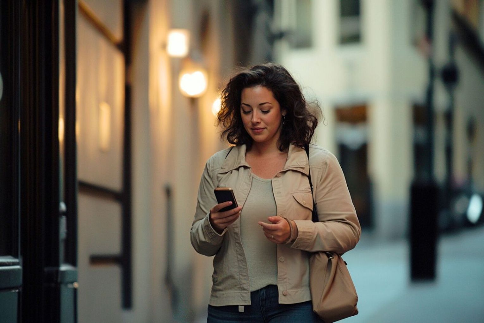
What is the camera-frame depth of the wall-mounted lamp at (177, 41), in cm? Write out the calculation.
Edges: (177, 28), (177, 57)
True span across the view ≈ 28.9 cm
Span in pixels = 57 - 28 = 29 px
Focal length ≈ 1310 px
Distance = focal length * true span / span in pixels = 1310 * 28.9 / 29 = 1305.5 cm
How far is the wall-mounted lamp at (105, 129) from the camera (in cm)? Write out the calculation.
Edges: (104, 101), (104, 151)
True span across the view ≈ 36.3 cm
Span in pixels = 151 - 101 = 50 px
Distance = focal length * true span / span in pixels = 1310 * 36.3 / 50 = 951.1 cm
